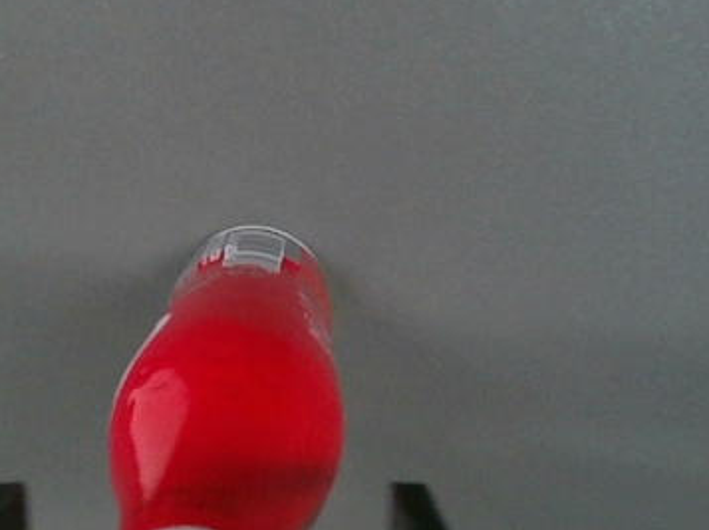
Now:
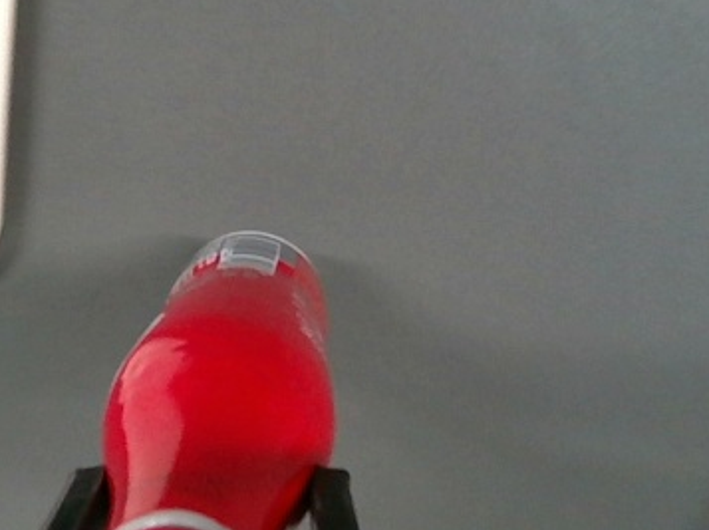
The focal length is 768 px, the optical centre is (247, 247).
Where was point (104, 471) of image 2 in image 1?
moved
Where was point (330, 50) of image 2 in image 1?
out of view
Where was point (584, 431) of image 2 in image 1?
[594, 435]
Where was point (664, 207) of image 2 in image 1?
[683, 162]
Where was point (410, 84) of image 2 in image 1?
[370, 20]
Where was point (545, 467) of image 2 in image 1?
[547, 478]
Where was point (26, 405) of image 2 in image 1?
out of view
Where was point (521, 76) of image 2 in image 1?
[505, 6]
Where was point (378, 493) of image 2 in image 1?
[350, 513]
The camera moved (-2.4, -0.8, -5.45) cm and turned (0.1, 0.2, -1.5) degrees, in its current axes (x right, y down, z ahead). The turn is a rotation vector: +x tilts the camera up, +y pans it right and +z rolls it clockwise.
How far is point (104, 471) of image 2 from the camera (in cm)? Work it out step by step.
In image 1: it moved, so can't triangulate
Depth by eye: about 15.2 cm
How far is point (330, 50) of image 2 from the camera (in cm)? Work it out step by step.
In image 1: out of view, so can't triangulate
Depth by eye: about 30.8 cm
